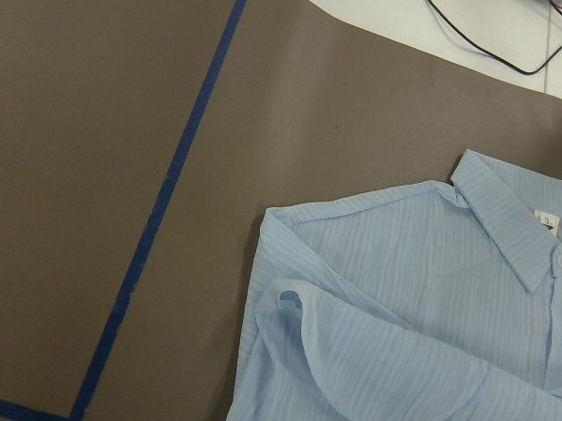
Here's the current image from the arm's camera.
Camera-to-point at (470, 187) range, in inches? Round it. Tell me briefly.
That's 15 inches.
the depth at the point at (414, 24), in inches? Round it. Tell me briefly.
Looks like 23 inches.
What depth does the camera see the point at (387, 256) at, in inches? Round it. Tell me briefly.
The camera is 14 inches from the point at (387, 256).
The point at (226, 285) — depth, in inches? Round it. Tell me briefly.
13 inches.
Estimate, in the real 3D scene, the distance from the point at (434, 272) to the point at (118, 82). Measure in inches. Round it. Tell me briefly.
Roughly 12 inches.
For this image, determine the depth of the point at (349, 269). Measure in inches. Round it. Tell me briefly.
About 14 inches from the camera.
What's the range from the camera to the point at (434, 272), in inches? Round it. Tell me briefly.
It's roughly 14 inches from the lens.
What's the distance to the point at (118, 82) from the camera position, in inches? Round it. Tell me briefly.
It's 14 inches away.
